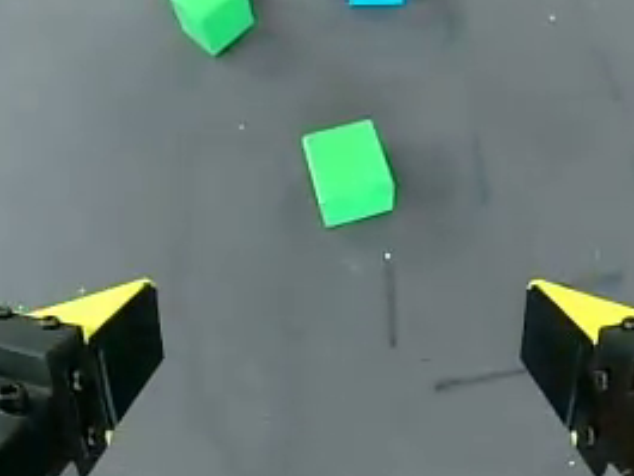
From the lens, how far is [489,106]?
0.228 meters

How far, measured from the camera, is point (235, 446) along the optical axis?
195mm

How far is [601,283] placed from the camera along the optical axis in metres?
0.197

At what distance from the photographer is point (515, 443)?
183mm

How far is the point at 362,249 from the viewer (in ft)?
0.705

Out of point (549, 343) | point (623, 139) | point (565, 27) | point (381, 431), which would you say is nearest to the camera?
point (549, 343)

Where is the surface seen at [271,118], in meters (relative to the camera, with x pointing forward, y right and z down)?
(0.239, -0.022, -0.057)

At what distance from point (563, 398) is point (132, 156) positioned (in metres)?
0.219

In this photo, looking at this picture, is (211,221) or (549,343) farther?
(211,221)

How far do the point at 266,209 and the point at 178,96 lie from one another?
8.1 centimetres

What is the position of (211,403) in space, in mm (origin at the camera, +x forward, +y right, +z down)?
(202, -44, 71)

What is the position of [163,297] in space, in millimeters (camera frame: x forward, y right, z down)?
(217, -67, 29)

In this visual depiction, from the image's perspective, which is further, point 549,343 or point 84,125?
point 84,125

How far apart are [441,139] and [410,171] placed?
0.022 meters

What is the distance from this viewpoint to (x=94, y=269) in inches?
8.82

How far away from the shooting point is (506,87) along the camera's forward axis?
23.0 centimetres

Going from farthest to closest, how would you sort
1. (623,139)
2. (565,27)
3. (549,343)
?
(565,27)
(623,139)
(549,343)

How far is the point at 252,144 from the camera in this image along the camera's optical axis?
0.773 ft

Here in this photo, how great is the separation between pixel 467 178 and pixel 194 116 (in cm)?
13.6

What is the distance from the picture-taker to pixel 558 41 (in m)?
0.235

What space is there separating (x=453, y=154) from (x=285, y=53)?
0.334ft

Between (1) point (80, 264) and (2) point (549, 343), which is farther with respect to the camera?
(1) point (80, 264)

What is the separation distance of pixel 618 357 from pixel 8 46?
1.174 ft
